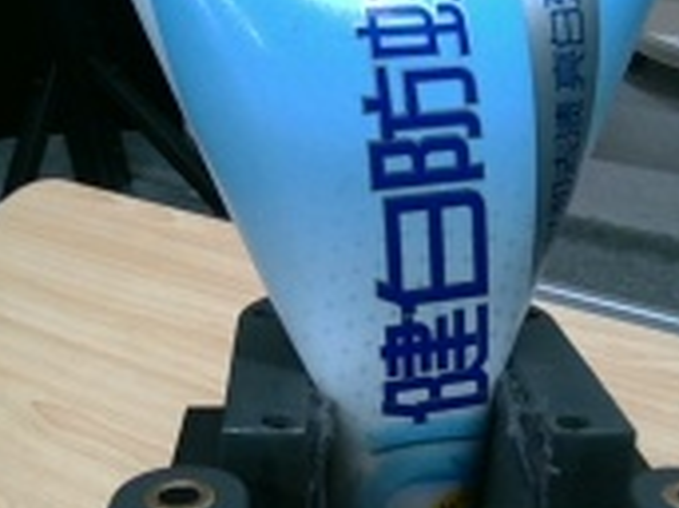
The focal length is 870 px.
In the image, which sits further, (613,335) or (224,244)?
(224,244)

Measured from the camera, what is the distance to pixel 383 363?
0.261 ft

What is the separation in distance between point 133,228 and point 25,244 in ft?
0.235

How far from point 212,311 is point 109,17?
1155mm

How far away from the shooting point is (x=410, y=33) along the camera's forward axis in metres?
0.072

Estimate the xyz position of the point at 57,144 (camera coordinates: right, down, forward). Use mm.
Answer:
(-620, -238, 1894)

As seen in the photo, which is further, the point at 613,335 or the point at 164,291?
the point at 164,291

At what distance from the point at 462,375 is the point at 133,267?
0.479 m

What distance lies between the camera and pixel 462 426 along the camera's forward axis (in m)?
0.083

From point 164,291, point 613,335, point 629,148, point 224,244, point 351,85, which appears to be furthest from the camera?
point 629,148

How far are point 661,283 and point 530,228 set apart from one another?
1.430 metres

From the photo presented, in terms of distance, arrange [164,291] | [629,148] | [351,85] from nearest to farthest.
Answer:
[351,85] < [164,291] < [629,148]

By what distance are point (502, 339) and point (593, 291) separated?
4.574 ft

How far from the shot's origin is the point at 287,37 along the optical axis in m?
0.071

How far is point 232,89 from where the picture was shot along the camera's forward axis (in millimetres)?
73

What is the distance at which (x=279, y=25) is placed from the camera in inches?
2.80

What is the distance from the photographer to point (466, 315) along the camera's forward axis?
0.259 feet

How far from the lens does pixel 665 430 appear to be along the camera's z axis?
1.336 ft

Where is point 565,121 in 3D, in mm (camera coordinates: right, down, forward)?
(20, -11, 76)

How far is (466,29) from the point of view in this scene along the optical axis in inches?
2.85

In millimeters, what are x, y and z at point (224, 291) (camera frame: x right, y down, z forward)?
(-69, 23, 514)
